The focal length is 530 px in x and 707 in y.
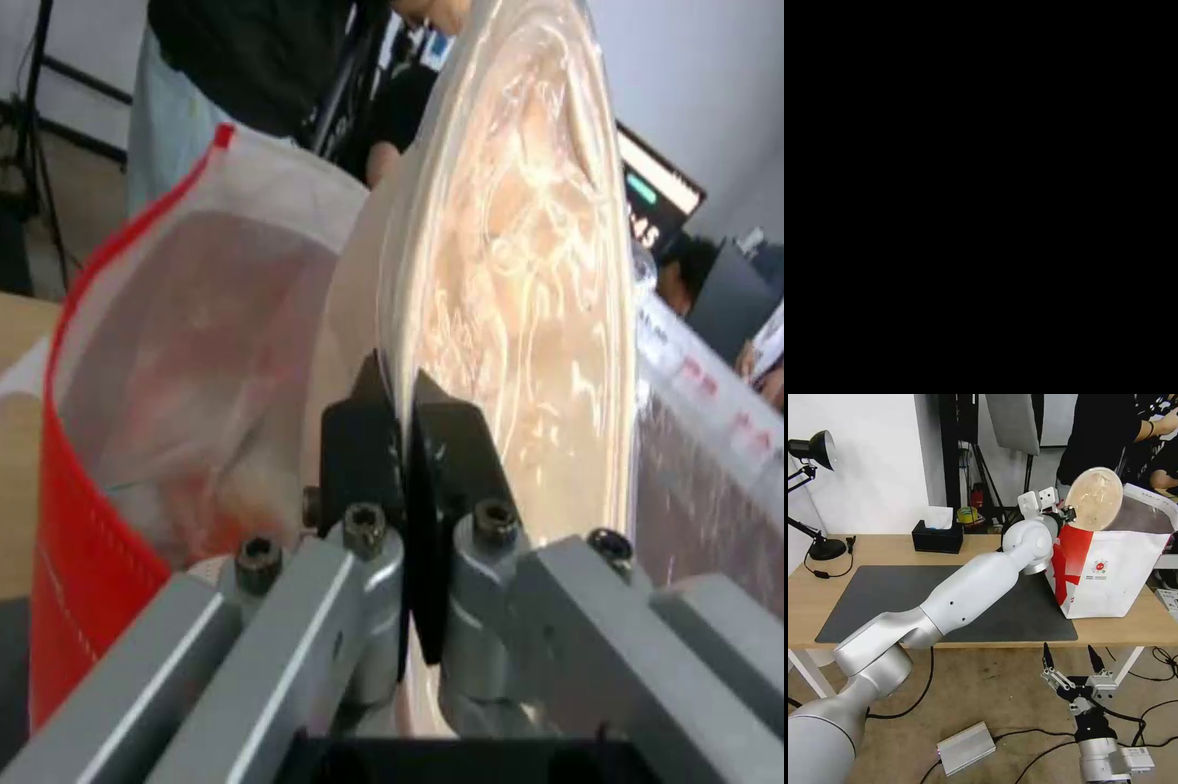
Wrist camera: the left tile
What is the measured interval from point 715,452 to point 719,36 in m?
4.558

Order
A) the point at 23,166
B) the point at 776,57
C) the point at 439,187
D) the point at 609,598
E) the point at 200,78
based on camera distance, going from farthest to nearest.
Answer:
1. the point at 776,57
2. the point at 23,166
3. the point at 200,78
4. the point at 439,187
5. the point at 609,598

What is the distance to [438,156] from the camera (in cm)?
13.8

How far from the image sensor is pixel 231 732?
6.1cm

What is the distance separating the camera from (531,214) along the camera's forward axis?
0.652ft

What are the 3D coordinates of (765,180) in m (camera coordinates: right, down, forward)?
(3.126, -1.335, 4.751)

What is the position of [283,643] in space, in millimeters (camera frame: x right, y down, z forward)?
(-15, 26, 72)

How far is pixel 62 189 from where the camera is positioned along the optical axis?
214.2 cm

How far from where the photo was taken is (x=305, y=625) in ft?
0.244

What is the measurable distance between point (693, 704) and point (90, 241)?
2399mm

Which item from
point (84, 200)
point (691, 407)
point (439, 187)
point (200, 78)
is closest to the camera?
point (439, 187)

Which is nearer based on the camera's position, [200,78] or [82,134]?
[200,78]

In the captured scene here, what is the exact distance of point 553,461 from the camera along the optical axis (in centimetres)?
20.4

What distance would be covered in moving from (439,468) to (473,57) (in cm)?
8.9

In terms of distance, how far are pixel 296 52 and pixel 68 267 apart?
142.9 centimetres

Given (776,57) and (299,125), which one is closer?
(299,125)

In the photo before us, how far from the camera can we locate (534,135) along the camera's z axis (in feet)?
0.633

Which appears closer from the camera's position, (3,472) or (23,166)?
(3,472)

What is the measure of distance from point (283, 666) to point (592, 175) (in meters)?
0.186

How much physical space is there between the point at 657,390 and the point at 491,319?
6.80 inches

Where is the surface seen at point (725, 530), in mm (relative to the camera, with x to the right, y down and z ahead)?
(173, 55, 293)

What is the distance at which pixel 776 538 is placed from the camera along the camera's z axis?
27.9 cm

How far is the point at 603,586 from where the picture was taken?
3.24 inches
